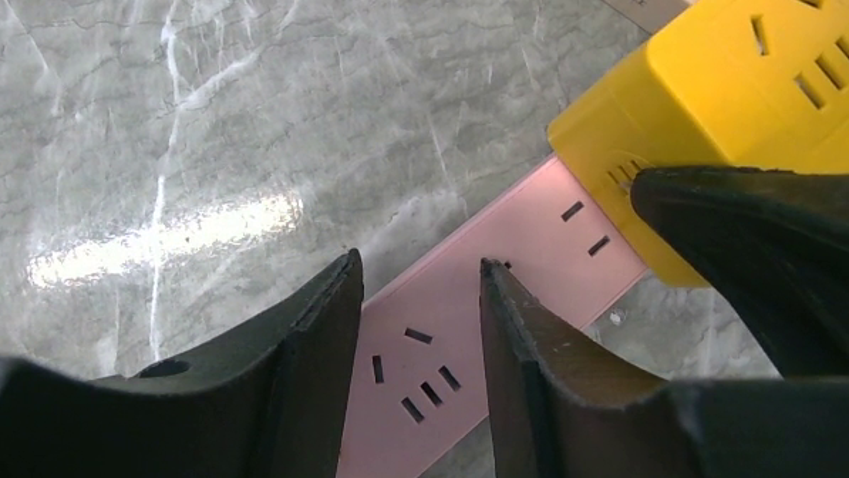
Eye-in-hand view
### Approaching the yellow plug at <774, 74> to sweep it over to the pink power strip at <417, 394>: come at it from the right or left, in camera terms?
right

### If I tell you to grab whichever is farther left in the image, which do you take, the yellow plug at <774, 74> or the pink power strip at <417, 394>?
the pink power strip

